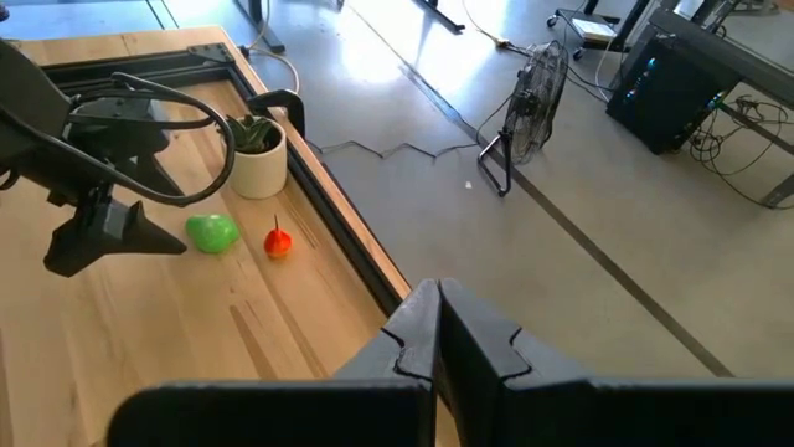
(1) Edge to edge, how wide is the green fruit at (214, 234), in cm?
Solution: roughly 5.5 cm
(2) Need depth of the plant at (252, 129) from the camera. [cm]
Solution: Somewhere near 47.7 cm.
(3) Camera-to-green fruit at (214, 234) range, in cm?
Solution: Its depth is about 45.0 cm.
